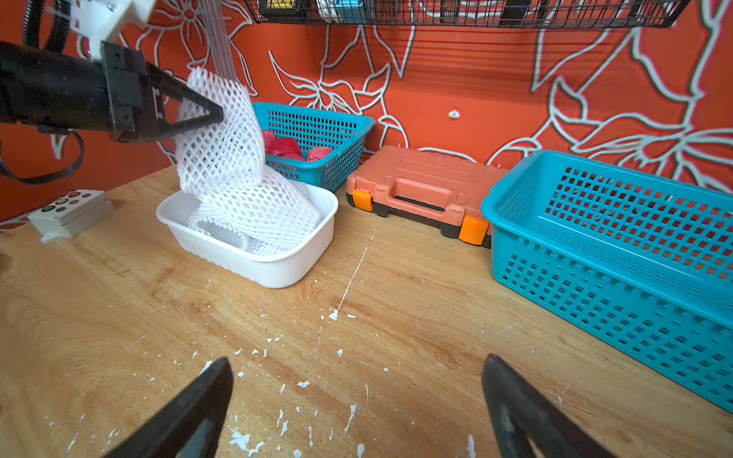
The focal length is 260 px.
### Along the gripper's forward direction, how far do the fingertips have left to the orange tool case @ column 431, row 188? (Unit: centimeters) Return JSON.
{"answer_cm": 35.3}

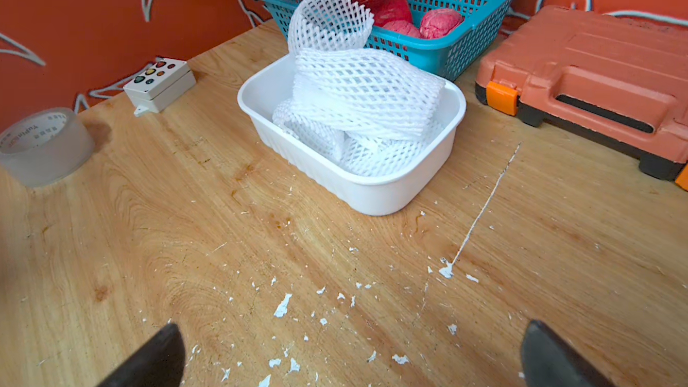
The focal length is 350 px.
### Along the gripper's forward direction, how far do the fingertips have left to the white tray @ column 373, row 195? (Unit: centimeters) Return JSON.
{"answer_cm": 19.3}

